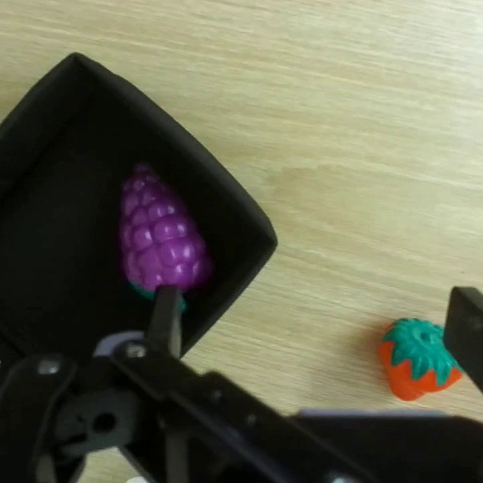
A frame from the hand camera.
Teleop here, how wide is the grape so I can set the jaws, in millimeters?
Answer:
43
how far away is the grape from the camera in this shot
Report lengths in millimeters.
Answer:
258
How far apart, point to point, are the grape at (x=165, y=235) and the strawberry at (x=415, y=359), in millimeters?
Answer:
150
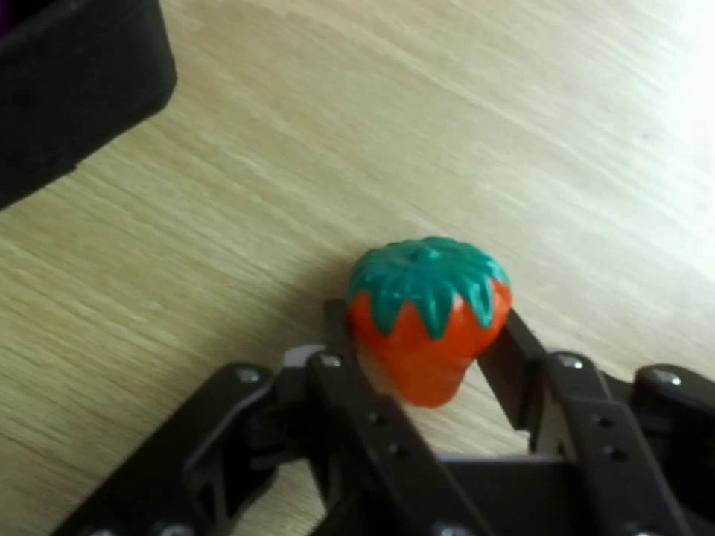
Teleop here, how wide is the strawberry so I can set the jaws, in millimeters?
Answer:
42
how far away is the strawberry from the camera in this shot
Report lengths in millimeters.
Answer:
138
